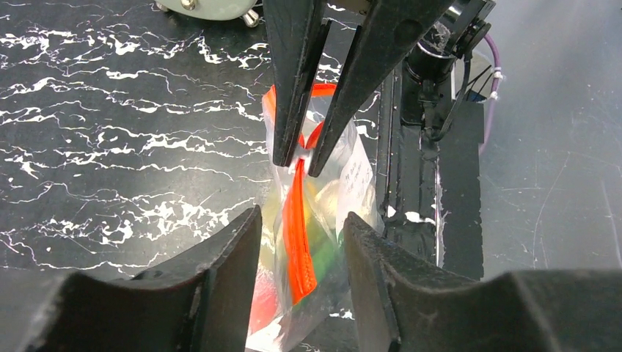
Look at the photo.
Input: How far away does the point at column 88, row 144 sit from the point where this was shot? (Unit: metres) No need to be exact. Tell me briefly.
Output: Its depth is about 0.45 m.
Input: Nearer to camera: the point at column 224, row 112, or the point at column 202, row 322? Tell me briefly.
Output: The point at column 202, row 322.
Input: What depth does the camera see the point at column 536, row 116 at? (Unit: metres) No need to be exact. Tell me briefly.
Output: It's about 0.44 m away.
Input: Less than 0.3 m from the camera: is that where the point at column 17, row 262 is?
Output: no
